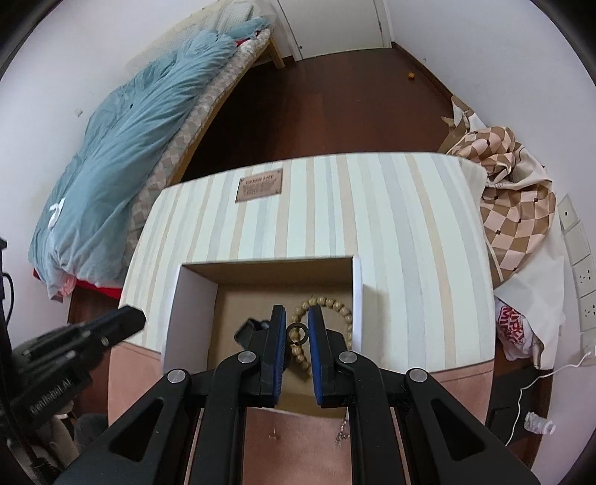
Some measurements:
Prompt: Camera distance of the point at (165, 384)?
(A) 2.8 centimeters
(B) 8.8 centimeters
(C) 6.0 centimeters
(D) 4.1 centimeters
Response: (C)

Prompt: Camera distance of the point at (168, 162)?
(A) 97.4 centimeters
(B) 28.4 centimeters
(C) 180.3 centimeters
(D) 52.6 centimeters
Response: (D)

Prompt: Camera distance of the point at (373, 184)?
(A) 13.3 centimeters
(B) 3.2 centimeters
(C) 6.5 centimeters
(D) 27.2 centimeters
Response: (D)

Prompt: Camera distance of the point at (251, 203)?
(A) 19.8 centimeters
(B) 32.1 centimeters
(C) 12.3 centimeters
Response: (B)

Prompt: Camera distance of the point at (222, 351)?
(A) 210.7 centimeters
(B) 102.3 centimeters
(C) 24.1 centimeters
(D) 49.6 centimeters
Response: (C)

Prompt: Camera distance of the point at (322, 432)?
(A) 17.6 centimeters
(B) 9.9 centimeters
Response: (A)

